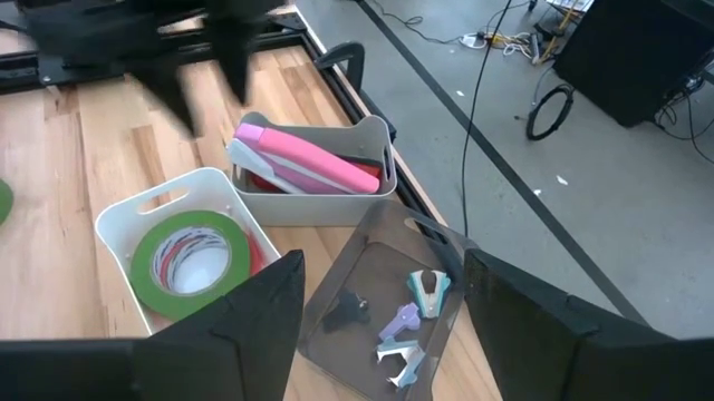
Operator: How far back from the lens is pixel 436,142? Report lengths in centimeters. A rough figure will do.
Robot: about 181 centimeters
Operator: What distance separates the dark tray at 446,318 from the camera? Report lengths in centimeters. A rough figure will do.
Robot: about 41 centimeters
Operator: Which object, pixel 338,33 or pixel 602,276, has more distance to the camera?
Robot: pixel 338,33
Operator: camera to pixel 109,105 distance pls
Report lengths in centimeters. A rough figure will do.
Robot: about 56 centimeters
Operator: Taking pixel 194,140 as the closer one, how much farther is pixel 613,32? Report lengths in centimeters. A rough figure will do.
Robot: about 135 centimeters
